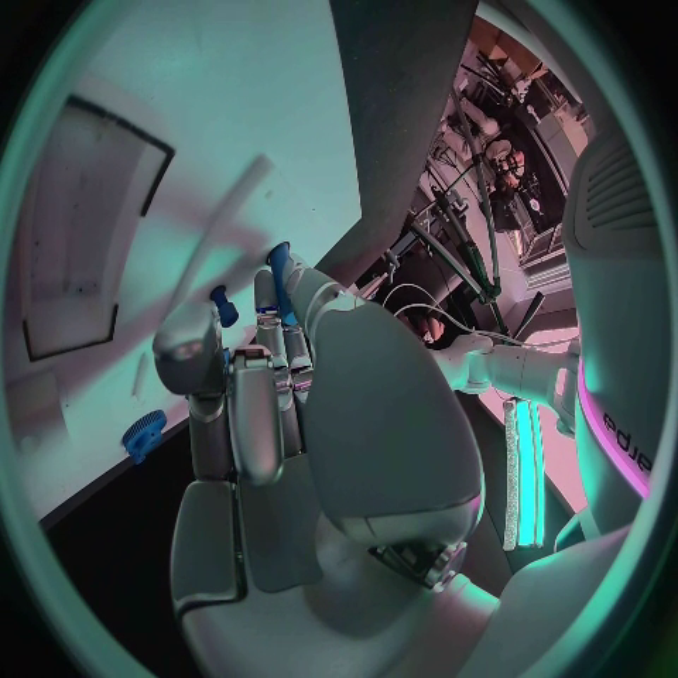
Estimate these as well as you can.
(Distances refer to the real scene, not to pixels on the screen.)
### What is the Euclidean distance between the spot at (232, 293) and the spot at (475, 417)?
2.553 m

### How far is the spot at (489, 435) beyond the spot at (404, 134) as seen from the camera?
1.410 m

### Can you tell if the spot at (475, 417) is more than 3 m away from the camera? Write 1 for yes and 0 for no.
0

